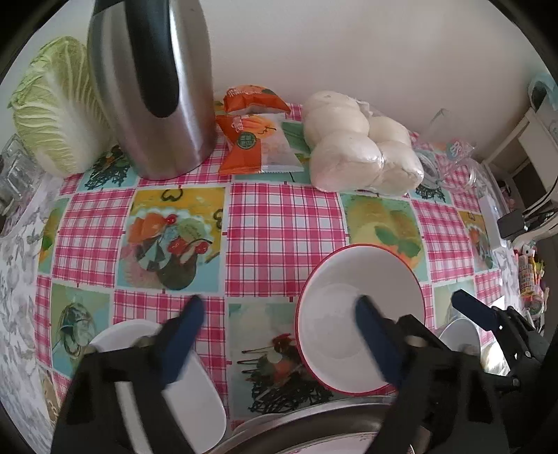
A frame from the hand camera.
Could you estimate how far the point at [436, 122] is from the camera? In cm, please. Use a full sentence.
The estimated depth of the point at [436, 122] from the camera is 20.4 centimeters.
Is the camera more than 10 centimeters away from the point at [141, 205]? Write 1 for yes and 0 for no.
1
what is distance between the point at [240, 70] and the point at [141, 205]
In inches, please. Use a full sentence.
Between the point at [240, 70] and the point at [141, 205], the distance is 10.1 inches.
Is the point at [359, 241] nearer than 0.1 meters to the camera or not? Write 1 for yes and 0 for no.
0
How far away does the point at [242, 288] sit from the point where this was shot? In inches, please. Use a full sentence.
The camera sees the point at [242, 288] at a depth of 7.5 inches.
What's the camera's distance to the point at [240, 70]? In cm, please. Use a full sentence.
From where the picture was taken, the point at [240, 70] is about 26.1 centimeters away.
